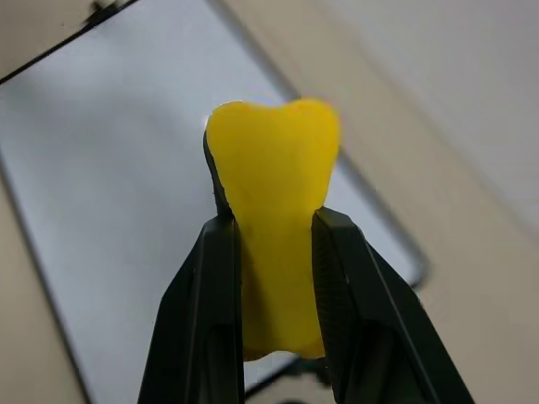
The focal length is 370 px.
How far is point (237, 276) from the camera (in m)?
0.073
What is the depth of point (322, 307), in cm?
8.4
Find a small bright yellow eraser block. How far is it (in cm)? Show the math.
Pixel: (274, 154)
Edges: (272, 108), (281, 349)
Apparent size = √((281 - 272)² + (349 - 108)²) = 241 px
Real size ≈ 6.3 cm
Depth = focal length × real size / apparent size = 370 × 6.3 / 241 = 9.7 cm
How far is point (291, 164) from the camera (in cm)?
9.8
